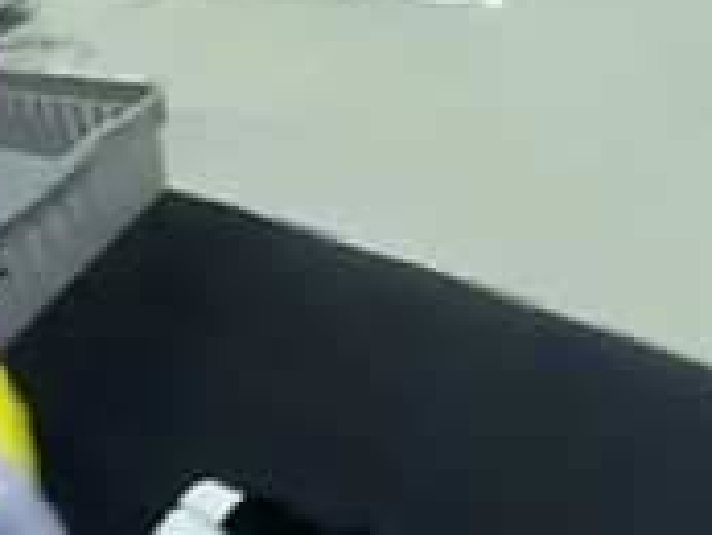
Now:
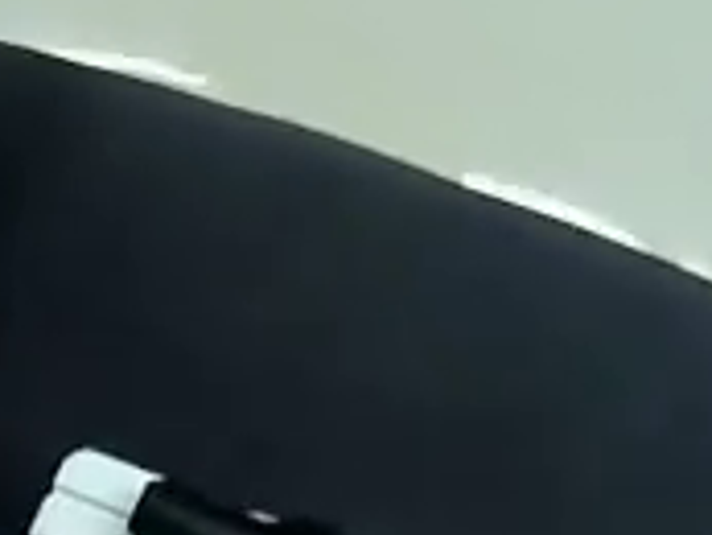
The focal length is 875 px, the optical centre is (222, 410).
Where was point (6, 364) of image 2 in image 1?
[165, 423]
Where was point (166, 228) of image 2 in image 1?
[306, 337]
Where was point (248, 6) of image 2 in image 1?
[488, 208]
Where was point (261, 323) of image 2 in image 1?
[365, 407]
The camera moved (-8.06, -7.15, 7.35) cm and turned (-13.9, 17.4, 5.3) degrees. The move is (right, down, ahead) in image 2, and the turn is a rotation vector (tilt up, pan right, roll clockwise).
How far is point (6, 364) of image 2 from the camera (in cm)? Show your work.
In image 1: (165, 423)
Lens distortion: small
Without the rotation = (165, 423) rotated by (13.9, -17.4, -5.3) degrees = (-131, 218)
Parallax in y = 218 − 364 = -146 px
Pixels from centre = 218 − 410 = -192 px
Depth = (focal length × move down − pixels from centre × move ahead) / parallax = (875 × (-7.15) − (-192) × 7.35) / (-146) = (-6256.25 − (-1411.2)) / (-146) = -4845.05 / (-146) = 33.2 cm
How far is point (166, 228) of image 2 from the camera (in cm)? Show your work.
In image 1: (306, 337)
Lens distortion: small
Without the rotation = (306, 337) rotated by (13.9, -17.4, -5.3) degrees = (15, 114)
Parallax in x = 15 − 166 = -151 px
Pixels from centre = 15 − 222 = -207 px
Depth = (focal length × move right − pixels from centre × move ahead) / parallax = (875 × (-8.06) − (-207) × 7.35) / (-151) = (-7052.5 − (-1521.45)) / (-151) = -5531.05 / (-151) = 36.6 cm
